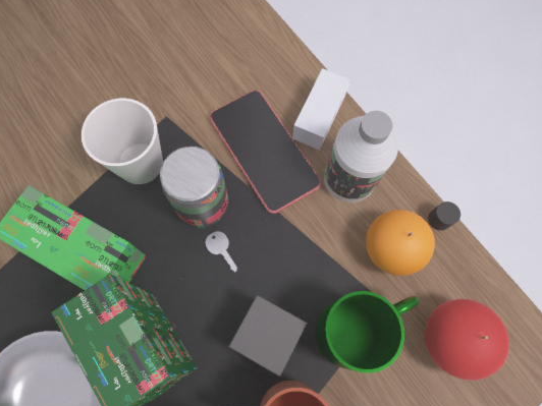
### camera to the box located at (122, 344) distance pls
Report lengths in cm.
36 centimeters

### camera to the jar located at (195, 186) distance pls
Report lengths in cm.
46 centimeters

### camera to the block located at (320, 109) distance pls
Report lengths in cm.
56 centimeters

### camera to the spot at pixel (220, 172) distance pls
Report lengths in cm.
48 centimeters

